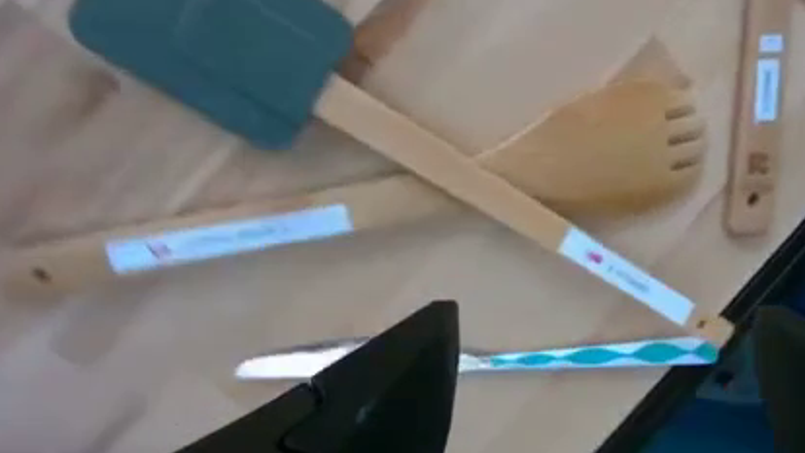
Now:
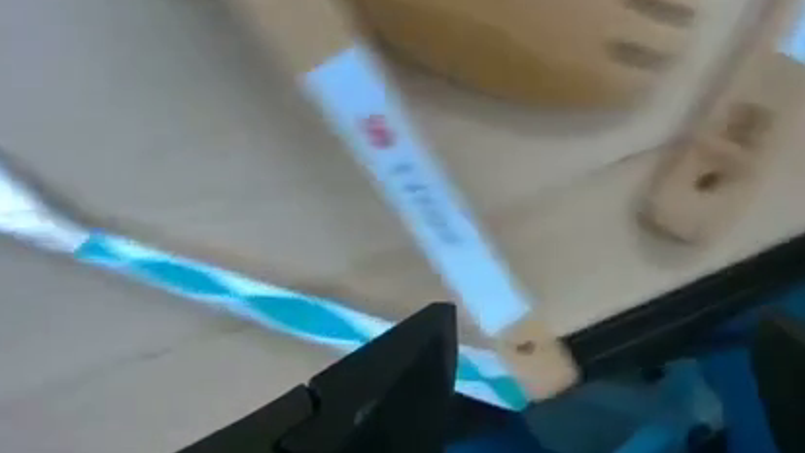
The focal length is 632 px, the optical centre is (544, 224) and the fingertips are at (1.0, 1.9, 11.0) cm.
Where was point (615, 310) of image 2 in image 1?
[741, 285]
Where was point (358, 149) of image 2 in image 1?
[590, 268]
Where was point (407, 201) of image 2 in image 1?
[618, 280]
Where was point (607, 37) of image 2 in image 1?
[669, 163]
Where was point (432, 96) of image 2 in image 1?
[610, 229]
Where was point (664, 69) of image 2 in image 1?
[700, 160]
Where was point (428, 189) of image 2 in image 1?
[625, 270]
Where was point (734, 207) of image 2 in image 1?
[772, 206]
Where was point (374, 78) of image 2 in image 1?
[584, 235]
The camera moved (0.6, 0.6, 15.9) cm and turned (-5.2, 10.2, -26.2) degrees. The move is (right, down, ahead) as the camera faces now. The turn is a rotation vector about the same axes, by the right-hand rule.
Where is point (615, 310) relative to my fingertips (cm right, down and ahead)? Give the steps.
Same point in image 1: (741, 285)
Lens distortion: small, but the parallax is too slight for a reliable depth
Estimated depth ≈ 19.8 cm
Right of the camera = (x - centre x) · depth / focal length = (615 - 544) · 19.8 / 632 = 2.2 cm
Down from the camera = (y - centre y) · depth / focal length = (310 - 224) · 19.8 / 632 = 2.7 cm
Offset = (right, down, depth) - fingertips = (2.2, 2.7, 19.8) - (1.0, 1.9, 11.0) = (1.2, 0.8, 8.8) cm
Between the fingers? no
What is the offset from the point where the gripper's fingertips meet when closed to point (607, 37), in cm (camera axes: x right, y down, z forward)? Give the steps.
Same point in image 1: (669, 163)
Lens distortion: small
With the camera's turn undone = (669, 163) rotated by (5.2, -10.2, 26.2) degrees = (586, 144)
Shift in y = 144 - 37 = 107 px
Pixels from centre = 144 - 224 = -80 px
Depth = (focal length · move down - pixels from centre · move ahead) / shift = (632 · 0.6 - (-80) · 15.9) / 107 = (379.2 - (-1272)) / 107 = 1651.2 / 107 = 15.4 cm
Right of the camera = (x - centre x) · depth / focal length = (607 - 544) · 15.4 / 632 = 1.5 cm
Down from the camera = (y - centre y) · depth / focal length = (37 - 224) · 15.4 / 632 = -4.6 cm
Offset = (right, down, depth) - fingertips = (1.5, -4.6, 15.4) - (1.0, 1.9, 11.0) = (0.5, -6.5, 4.4) cm
Between the fingers? no
